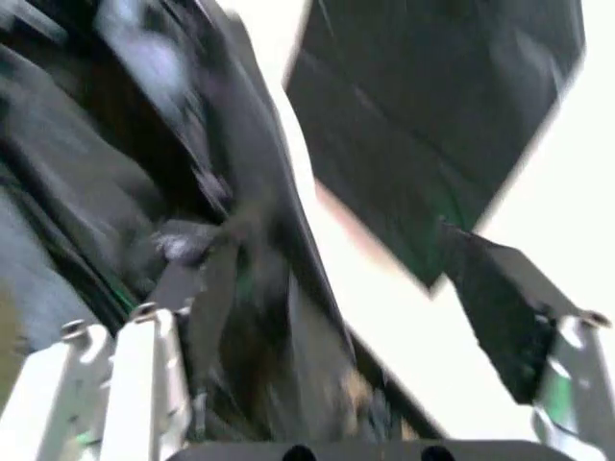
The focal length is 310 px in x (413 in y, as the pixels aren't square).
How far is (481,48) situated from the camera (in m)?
0.33

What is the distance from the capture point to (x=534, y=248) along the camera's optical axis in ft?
1.18

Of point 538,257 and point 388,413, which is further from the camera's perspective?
point 388,413

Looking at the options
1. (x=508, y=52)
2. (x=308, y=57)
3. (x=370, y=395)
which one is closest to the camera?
(x=508, y=52)

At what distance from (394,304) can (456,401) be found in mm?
152

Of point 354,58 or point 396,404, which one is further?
point 396,404

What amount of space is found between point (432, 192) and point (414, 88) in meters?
0.10

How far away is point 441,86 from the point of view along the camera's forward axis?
0.35 metres

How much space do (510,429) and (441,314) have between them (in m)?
0.16

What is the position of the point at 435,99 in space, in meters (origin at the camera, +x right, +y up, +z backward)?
(0.153, 0.115, -0.362)

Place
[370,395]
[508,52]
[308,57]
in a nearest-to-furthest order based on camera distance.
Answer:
[508,52] → [308,57] → [370,395]

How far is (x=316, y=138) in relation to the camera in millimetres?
461

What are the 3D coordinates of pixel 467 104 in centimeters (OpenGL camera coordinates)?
(18.2, 10.6, -34.6)

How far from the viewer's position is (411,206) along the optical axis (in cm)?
40.8

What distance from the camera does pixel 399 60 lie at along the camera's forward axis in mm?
373

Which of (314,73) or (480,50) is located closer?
(480,50)

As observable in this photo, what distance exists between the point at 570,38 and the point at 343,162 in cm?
25.9

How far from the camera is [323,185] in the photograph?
1.563 feet

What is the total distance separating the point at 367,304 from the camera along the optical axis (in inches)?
21.38

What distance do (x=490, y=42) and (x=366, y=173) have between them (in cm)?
17.8

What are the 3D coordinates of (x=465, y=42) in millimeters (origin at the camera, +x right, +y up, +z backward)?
(172, 151, -332)

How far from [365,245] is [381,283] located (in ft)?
0.18

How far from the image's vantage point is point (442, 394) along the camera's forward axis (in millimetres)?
510
